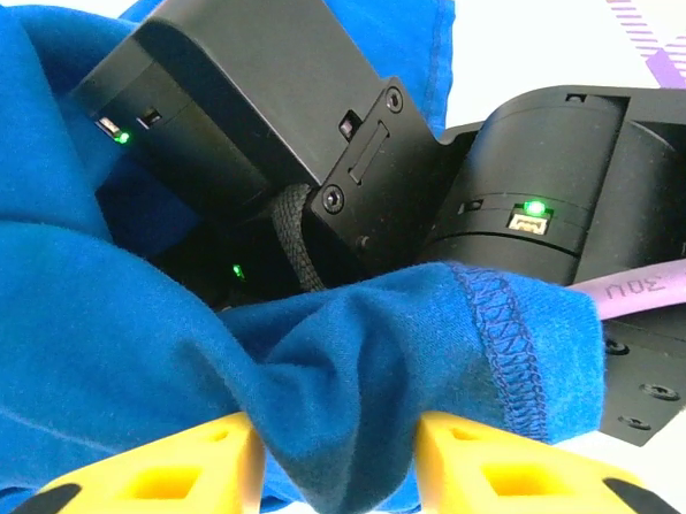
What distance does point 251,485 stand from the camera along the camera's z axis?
0.081 m

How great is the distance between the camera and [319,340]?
87 mm

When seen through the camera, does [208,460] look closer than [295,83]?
Yes

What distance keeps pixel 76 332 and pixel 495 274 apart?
8.4 cm

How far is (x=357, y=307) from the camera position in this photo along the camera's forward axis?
0.293 ft

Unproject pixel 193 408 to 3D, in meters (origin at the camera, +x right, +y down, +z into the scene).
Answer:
(-0.031, 0.031, 0.091)

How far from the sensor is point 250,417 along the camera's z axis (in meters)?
0.081

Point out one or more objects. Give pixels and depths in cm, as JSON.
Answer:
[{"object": "t-shirt", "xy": [343, 368], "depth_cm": 8.5}]

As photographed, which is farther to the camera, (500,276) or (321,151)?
(321,151)

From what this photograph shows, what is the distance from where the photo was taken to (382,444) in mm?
91

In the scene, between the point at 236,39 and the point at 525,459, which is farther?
the point at 236,39

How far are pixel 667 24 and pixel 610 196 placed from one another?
2.050 feet

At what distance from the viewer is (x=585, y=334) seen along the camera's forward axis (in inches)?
3.25

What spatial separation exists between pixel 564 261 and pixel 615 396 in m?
0.038

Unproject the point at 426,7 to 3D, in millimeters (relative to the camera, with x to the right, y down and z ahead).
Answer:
(81, -244, 444)

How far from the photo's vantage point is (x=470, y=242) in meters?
0.105

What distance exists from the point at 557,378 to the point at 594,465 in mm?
20

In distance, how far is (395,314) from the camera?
0.285 feet
